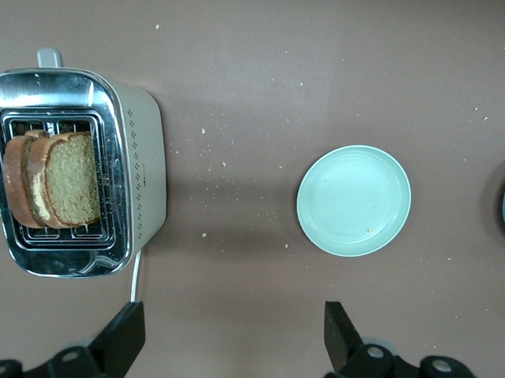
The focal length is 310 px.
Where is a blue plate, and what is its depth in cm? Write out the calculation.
Pixel: (353, 201)
Edge pixels: (297, 201), (410, 201)
Span in pixels = 410 − 297 = 113 px
True span ≈ 20.0 cm
Distance from the camera = focal length × true span / span in pixels = 310 × 20.0 / 113 = 54.9 cm
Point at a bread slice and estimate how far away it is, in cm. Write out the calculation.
Pixel: (61, 169)
Edge pixels: (57, 136), (68, 227)
Span in pixels = √((68 − 57)² + (227 − 136)²) = 92 px
True span ≈ 9.9 cm
Distance from the camera = focal length × true span / span in pixels = 310 × 9.9 / 92 = 33.4 cm
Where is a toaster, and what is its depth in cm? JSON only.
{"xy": [53, 98], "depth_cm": 33.0}
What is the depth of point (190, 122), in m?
0.516
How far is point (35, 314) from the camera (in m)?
0.584
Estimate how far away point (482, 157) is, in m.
0.539
